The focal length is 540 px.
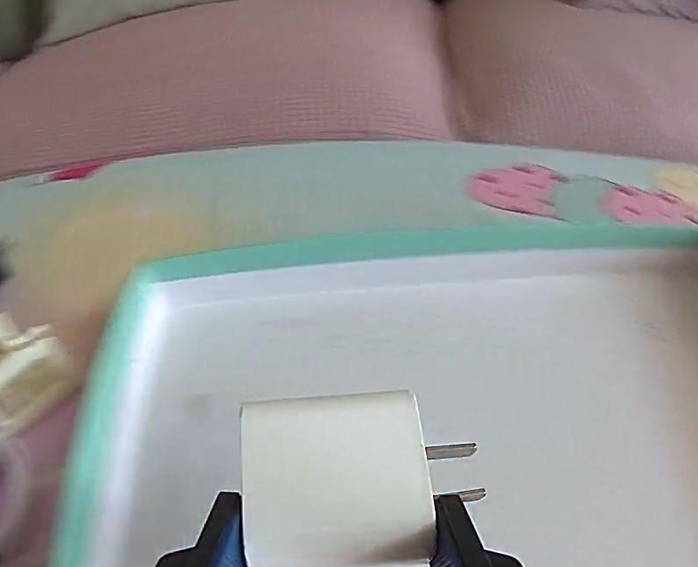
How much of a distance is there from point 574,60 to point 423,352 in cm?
39.8

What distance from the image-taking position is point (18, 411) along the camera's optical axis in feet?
0.718

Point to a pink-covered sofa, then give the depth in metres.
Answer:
(324,65), 0.493 metres

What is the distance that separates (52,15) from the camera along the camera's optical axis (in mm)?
705

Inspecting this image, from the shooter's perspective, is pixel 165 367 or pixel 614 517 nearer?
pixel 614 517

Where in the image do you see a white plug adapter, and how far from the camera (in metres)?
(332, 480), 0.112 metres

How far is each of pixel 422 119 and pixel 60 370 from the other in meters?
0.347

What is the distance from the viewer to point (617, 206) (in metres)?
0.294

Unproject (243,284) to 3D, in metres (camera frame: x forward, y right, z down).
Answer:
(0.251, -0.050, 0.000)

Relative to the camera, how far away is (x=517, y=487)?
180mm

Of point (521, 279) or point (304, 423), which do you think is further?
point (521, 279)

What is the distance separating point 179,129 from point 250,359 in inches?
11.06

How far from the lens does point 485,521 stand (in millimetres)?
173

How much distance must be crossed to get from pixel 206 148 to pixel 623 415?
0.353m

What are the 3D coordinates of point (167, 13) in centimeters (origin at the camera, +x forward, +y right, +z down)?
(69.9, -26.0, -41.1)

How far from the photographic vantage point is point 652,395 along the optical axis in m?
0.200

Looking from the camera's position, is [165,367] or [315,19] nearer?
[165,367]

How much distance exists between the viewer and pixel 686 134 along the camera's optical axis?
1.256 feet

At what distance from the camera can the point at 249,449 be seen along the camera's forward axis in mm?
116
